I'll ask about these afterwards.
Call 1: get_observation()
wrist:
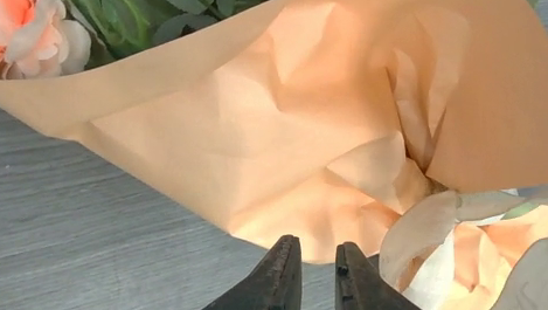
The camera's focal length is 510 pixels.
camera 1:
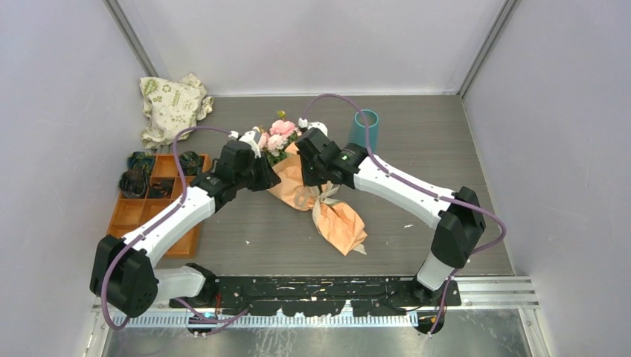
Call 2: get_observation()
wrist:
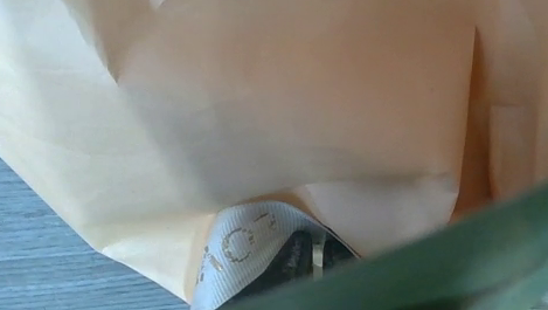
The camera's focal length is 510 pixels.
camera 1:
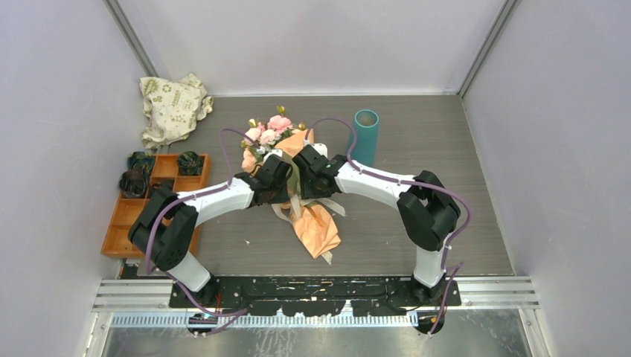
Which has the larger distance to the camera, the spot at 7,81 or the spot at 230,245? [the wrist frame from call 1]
the spot at 230,245

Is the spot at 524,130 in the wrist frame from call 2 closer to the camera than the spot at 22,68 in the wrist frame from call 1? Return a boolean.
true

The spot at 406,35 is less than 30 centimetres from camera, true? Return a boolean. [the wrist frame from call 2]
true

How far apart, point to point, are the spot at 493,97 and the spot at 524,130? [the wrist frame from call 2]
1.3 centimetres

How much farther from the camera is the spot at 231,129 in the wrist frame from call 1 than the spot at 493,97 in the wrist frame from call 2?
6.4 centimetres

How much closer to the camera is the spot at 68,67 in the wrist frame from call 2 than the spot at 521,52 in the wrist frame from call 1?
3.4 centimetres

